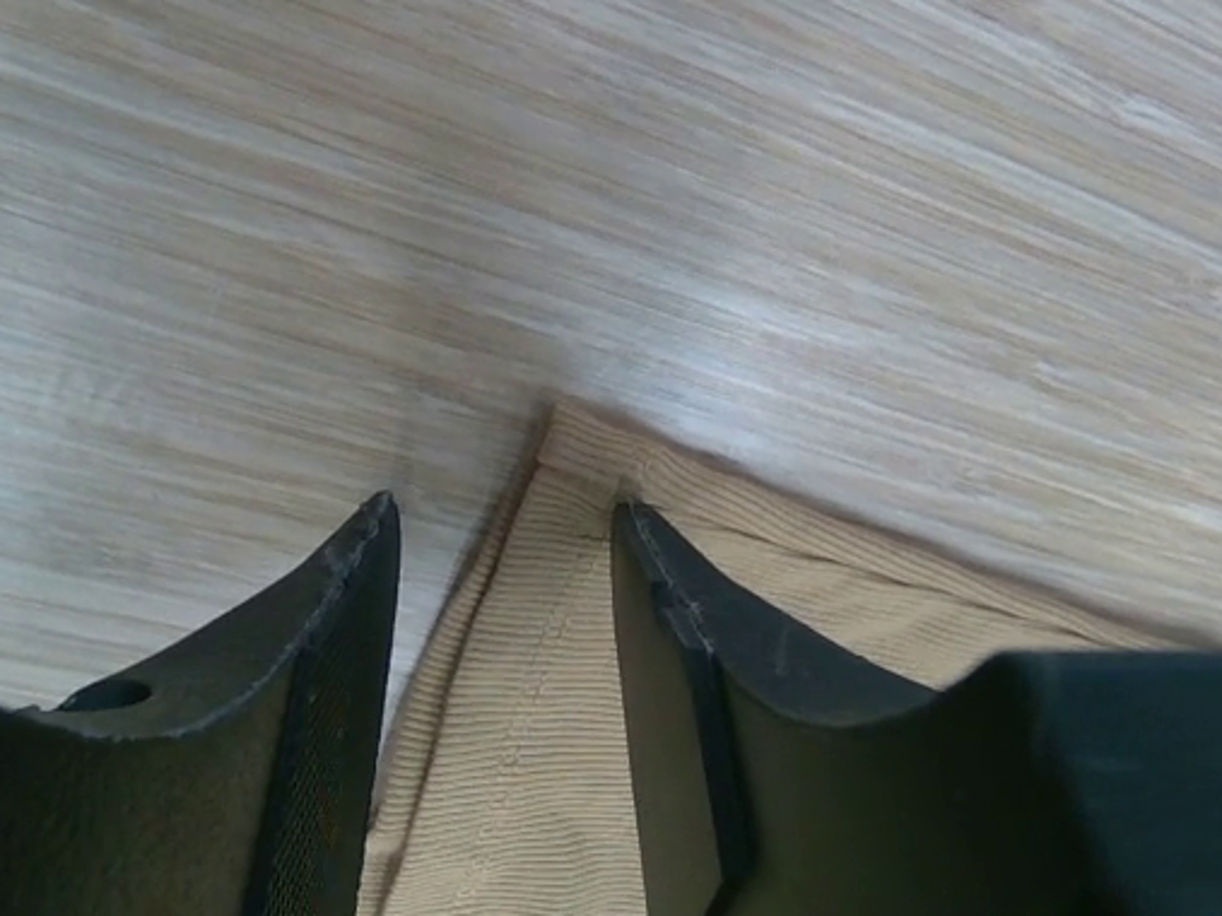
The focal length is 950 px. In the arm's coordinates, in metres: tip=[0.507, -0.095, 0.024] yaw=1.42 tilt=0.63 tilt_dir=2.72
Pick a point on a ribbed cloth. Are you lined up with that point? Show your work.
Ribbed cloth: at (500, 871)
Where the gripper would land if lowered vertically: (503, 499)
Error right in the picture ≈ 0.000 m
Error up in the picture ≈ -0.078 m
Picture right, in the arm's axes = (cos(yaw), sin(yaw)) = (cos(1.42), sin(1.42)) = (0.150, 0.989)
Picture up, in the arm's axes = (-sin(yaw), cos(yaw)) = (-0.989, 0.150)
Move = error right × picture right + error up × picture up = 0.000 × (0.150, 0.989) + (-0.078) × (-0.989, 0.150) = (0.077, -0.012) m
Goal = tip + move = (0.507, -0.095) + (0.077, -0.012) = (0.584, -0.107) m
Length of the move = √(0.077² + (-0.012)²) = 0.078 m
Lined up (within 0.02 m)? 0.078 ≥ 0.02, so no
